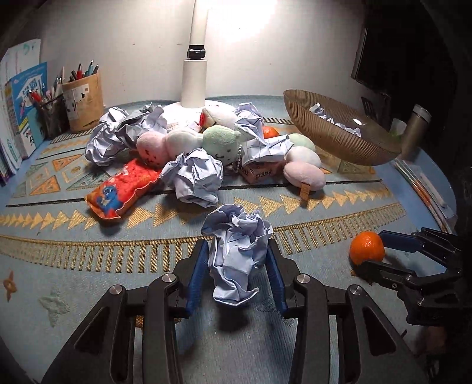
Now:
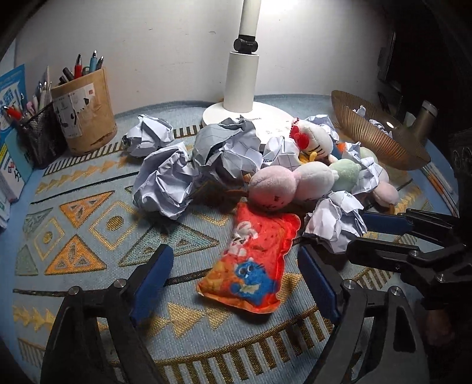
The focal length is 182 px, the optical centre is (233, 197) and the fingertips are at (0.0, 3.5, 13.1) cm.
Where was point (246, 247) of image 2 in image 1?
[116, 178]
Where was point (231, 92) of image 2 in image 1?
[184, 92]
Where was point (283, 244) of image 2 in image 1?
[142, 183]
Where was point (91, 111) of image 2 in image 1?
[85, 102]
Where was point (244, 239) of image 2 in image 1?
[117, 173]
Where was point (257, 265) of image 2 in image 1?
[115, 189]
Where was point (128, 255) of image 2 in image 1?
[73, 185]
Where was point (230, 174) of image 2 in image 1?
[130, 138]
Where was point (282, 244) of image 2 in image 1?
[141, 183]
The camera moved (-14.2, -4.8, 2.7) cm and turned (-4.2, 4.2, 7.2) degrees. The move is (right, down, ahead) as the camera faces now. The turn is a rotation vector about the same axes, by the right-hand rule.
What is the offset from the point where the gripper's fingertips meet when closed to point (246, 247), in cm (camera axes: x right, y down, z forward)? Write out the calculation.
In image 1: (116, 178)
Lens distortion: too large to triangulate
Depth by eye ≈ 11.8 cm
Right of the camera ≈ 0.8 cm
Down from the camera ≈ 3.4 cm
From the fingertips = (right, down, depth) - fingertips = (0.8, 3.4, 11.8) - (0.0, 3.5, 13.1) = (0.8, -0.1, -1.3) cm
Between the fingers? yes
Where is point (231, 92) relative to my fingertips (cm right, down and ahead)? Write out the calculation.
In image 1: (184, 92)
Lens distortion: too large to triangulate
Depth by eye ≈ 25.2 cm
Right of the camera ≈ -0.4 cm
Down from the camera ≈ -16.4 cm
From the fingertips = (right, down, depth) - fingertips = (-0.4, -16.4, 25.2) - (0.0, 3.5, 13.1) = (-0.4, -19.9, 12.1) cm
Between the fingers? no
